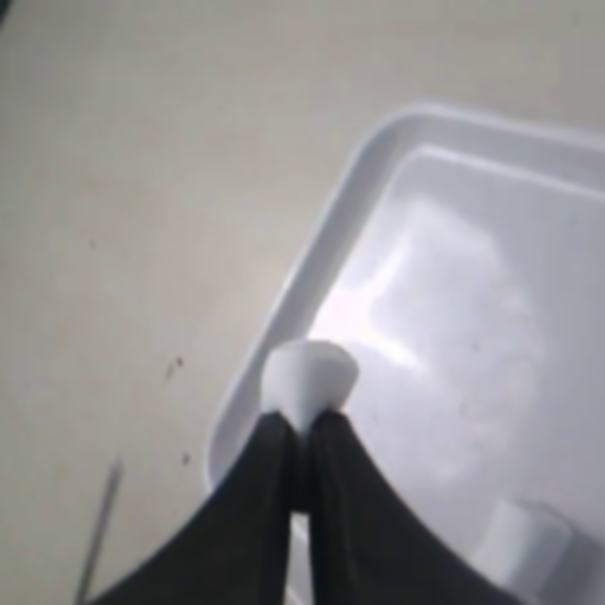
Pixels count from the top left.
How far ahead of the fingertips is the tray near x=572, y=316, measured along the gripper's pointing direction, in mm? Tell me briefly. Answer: Still 79 mm.
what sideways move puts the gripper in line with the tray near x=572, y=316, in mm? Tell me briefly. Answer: 82 mm to the right.
